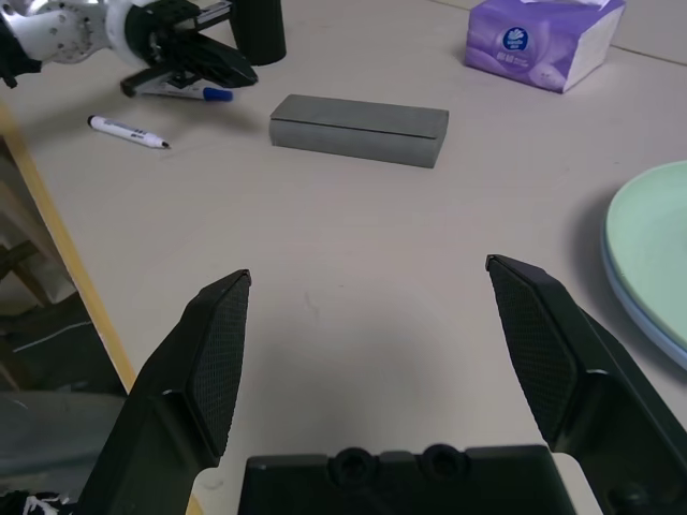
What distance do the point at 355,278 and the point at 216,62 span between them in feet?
0.69

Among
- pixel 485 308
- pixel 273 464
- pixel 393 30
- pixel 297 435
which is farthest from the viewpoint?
pixel 393 30

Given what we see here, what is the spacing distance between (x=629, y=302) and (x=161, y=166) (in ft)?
1.25

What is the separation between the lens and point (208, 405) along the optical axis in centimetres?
8.9

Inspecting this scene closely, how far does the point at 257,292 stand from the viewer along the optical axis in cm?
28.2

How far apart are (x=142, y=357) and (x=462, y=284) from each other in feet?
0.67

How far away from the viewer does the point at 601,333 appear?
0.09 meters

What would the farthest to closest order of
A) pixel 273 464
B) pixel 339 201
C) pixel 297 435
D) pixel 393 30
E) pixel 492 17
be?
pixel 393 30 → pixel 492 17 → pixel 339 201 → pixel 297 435 → pixel 273 464

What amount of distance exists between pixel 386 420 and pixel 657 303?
167 mm

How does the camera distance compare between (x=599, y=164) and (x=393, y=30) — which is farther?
(x=393, y=30)

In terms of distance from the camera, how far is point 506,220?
30.9 cm

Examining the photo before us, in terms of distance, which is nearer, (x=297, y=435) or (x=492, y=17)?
(x=297, y=435)

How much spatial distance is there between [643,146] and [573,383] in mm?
372

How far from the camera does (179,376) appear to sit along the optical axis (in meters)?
0.08

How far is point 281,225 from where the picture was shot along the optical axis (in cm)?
32.6

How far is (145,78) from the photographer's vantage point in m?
0.34

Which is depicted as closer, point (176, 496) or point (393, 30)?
point (176, 496)

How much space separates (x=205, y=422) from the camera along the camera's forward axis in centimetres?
8.6

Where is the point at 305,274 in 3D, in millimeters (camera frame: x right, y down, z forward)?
(-23, 12, 290)

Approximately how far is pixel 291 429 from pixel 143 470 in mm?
156

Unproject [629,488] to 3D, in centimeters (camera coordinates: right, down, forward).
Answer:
(4.9, 3.9, 7.1)

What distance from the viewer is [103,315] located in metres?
0.28

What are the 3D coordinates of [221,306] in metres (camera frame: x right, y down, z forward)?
(-0.029, 0.012, 0.103)
